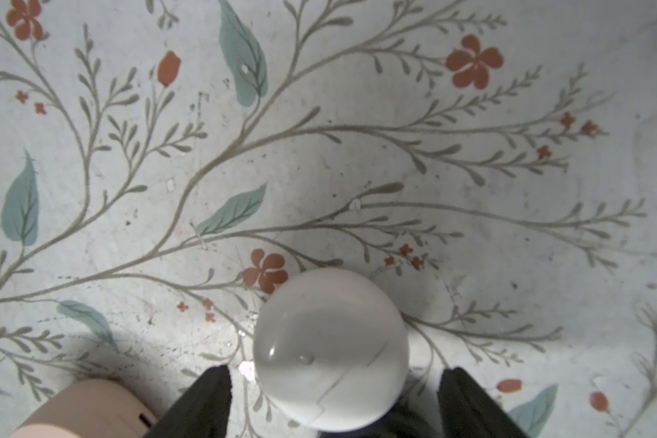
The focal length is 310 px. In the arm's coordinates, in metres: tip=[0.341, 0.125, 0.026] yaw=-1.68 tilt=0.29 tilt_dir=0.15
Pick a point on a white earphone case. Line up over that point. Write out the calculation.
White earphone case: at (329, 352)
Where the gripper would land: (339, 384)
Offset right in the image ≈ -0.003 m
Offset up in the image ≈ 0.010 m
Image right, in the arm's axes = (cos(yaw), sin(yaw)) = (cos(-1.68), sin(-1.68)) = (-0.109, -0.994)
Image up, in the arm's axes = (-sin(yaw), cos(yaw)) = (0.994, -0.109)
Move = offset right · image right + offset up · image up = -0.003 · (-0.109, -0.994) + 0.010 · (0.994, -0.109) = (0.010, 0.002) m
Goal = tip + move = (0.341, 0.125) + (0.010, 0.002) = (0.351, 0.127) m
Length of the move = √(0.010² + 0.002²) = 0.010 m
Lined up already (within 0.02 m)? 0.010 < 0.02, so yes
